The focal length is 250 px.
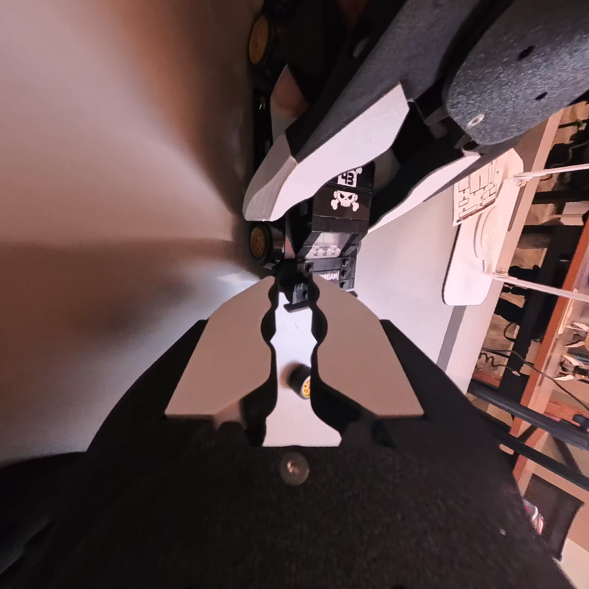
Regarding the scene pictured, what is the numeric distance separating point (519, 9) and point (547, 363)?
5.601 ft

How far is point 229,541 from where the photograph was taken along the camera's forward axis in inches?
1.59

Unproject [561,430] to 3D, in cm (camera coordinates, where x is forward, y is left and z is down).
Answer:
(42.1, -45.4, 23.1)

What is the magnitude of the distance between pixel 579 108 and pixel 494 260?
3281 millimetres

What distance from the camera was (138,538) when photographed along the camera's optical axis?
0.041m

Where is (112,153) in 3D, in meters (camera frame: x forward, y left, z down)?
(0.109, 0.081, -0.062)

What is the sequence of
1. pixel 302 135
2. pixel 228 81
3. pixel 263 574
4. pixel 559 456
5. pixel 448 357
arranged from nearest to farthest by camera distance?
1. pixel 263 574
2. pixel 302 135
3. pixel 228 81
4. pixel 448 357
5. pixel 559 456

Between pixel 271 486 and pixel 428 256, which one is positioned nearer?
pixel 271 486

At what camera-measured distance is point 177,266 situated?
13.6cm

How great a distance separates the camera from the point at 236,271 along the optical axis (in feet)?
0.512

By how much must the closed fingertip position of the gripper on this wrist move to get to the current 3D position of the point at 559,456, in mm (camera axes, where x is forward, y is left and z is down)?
(3720, -4138, 2548)

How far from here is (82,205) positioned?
0.108 m

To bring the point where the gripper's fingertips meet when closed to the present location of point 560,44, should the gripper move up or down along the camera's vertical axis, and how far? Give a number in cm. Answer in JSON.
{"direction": "up", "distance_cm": 6.5}

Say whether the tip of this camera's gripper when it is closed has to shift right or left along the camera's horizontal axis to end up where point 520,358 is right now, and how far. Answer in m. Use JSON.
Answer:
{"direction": "right", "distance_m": 1.139}

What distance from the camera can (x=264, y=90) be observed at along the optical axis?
134 millimetres

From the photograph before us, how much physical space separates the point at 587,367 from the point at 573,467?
3.476m

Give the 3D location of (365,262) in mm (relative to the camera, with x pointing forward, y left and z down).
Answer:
(227, -65, -29)

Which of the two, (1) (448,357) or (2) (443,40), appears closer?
(2) (443,40)

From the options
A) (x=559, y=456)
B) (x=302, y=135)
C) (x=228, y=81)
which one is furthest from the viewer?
(x=559, y=456)

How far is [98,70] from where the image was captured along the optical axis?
0.332ft

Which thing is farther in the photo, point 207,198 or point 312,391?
point 207,198

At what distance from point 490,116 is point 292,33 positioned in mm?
82

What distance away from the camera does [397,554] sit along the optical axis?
3.9 cm

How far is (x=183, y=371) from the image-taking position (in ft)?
0.245

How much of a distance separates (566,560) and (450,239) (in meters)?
5.181

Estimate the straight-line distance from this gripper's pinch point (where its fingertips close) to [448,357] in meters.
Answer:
0.373
